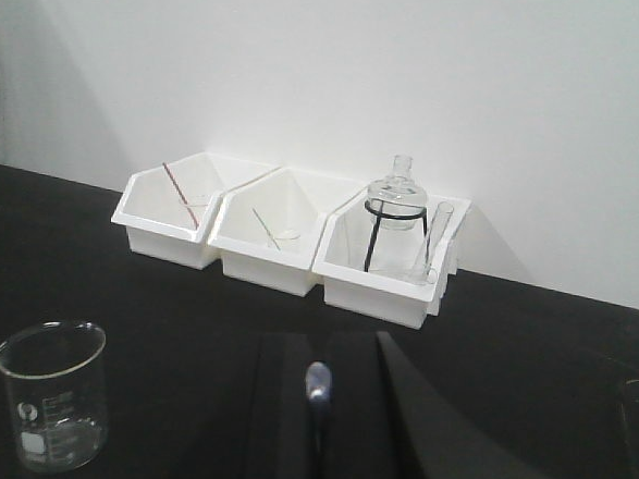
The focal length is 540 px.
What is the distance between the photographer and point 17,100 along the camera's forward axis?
1086mm

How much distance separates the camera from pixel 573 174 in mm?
729

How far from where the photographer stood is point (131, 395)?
1.716 ft

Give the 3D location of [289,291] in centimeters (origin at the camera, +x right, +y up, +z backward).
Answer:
(-4.1, -7.0, -72.7)

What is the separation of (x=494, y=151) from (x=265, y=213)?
34.8 centimetres

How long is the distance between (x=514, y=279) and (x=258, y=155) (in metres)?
0.459

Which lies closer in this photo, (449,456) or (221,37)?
(449,456)

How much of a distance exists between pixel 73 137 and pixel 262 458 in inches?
44.23

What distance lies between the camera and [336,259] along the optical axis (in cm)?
70.5

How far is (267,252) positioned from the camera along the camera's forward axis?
0.701 meters

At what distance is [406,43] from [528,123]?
0.202m

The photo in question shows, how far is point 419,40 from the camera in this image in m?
0.748

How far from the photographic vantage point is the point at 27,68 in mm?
1045

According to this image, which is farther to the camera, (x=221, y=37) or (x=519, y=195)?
(x=221, y=37)

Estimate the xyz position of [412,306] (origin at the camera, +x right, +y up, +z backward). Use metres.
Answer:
(0.112, -0.081, -0.651)

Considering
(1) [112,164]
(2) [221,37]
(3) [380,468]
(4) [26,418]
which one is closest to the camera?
(3) [380,468]

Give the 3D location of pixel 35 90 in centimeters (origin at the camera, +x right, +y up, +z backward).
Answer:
(-56.0, 29.4, -105.9)

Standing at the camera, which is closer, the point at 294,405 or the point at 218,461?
the point at 294,405

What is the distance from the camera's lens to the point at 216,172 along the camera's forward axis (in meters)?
0.941

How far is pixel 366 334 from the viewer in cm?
11.4

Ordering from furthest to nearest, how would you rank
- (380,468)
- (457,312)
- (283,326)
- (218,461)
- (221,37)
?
(221,37) → (457,312) → (283,326) → (218,461) → (380,468)

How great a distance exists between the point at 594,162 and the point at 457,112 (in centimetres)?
19.1

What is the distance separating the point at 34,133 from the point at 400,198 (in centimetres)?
82.2
